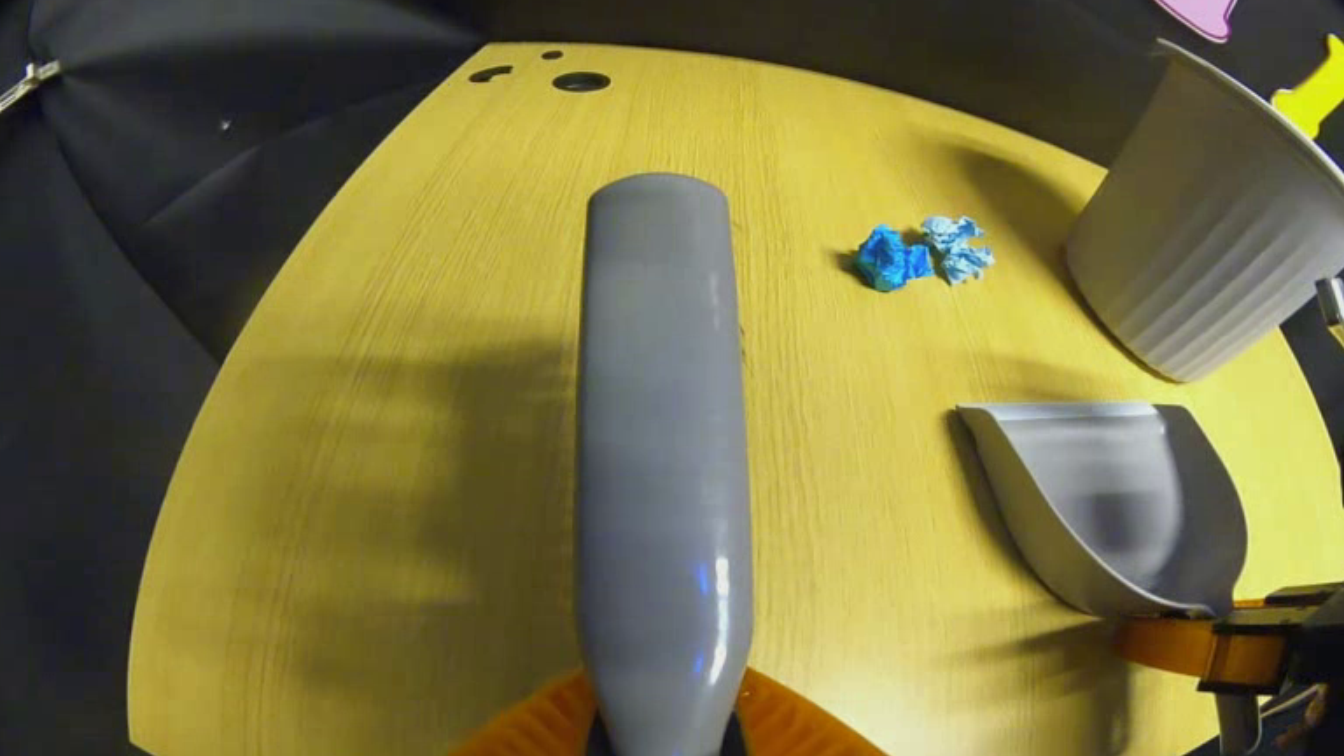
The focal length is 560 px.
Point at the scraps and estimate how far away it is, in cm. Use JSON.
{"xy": [912, 261], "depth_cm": 30.2}
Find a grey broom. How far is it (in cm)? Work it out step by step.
Location: (660, 441)
Opposite edges: (576, 604), (753, 604)
Apparent span = 753 - 576 = 177 px
Real span: about 3.5 cm
Depth = focal length * real span / apparent span = 560 * 3.5 / 177 = 11.1 cm
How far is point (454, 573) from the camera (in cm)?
20.4
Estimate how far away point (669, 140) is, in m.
0.382
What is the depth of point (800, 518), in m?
0.233
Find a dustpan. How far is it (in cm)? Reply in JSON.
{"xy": [1110, 504], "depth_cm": 24.7}
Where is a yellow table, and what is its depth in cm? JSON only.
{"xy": [392, 478], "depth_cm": 22.2}
